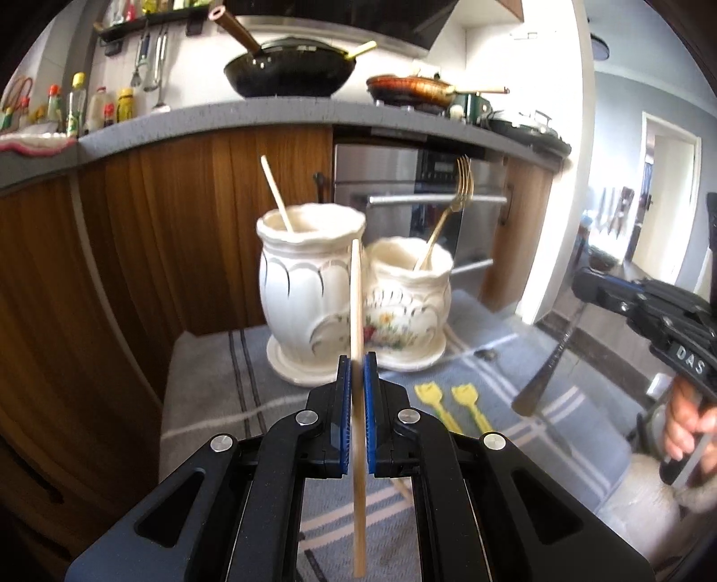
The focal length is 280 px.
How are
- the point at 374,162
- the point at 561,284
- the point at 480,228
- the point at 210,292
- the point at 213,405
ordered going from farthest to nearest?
the point at 561,284 > the point at 480,228 > the point at 374,162 > the point at 210,292 > the point at 213,405

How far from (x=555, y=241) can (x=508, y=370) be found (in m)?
1.052

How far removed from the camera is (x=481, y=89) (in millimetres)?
595

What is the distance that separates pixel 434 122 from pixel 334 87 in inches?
12.30

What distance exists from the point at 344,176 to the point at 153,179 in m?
0.348

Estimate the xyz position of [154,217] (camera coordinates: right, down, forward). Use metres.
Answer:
(-0.332, -0.127, 0.346)

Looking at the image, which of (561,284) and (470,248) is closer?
(470,248)

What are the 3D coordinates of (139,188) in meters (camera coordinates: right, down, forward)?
(-0.346, -0.170, 0.308)

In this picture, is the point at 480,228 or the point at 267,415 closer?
the point at 267,415

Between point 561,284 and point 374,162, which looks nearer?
point 374,162

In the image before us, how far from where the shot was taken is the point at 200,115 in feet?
0.948

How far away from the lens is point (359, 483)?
0.101 m

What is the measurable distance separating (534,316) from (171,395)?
1.435 metres

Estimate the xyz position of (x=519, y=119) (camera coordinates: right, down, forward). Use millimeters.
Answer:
(575, -633, 715)

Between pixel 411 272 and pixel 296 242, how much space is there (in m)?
0.091

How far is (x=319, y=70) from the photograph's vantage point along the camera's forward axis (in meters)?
0.490

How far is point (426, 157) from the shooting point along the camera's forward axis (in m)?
0.563

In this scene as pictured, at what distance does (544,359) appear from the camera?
290 millimetres

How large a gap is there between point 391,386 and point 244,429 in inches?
6.83

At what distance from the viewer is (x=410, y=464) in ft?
0.212

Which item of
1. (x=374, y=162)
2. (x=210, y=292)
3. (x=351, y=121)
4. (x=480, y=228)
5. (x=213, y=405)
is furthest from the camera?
(x=480, y=228)

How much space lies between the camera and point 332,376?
0.794 ft

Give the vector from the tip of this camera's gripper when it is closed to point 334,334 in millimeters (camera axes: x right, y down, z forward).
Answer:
(-19, -5, 83)

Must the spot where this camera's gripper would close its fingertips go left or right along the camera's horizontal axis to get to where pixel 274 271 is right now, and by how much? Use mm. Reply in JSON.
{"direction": "left", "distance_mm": 60}

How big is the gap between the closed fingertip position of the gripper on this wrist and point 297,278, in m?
0.085

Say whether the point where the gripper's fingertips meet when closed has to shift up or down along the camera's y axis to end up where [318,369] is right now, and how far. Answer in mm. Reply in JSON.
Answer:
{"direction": "down", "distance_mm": 32}

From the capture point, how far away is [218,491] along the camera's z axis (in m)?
0.048
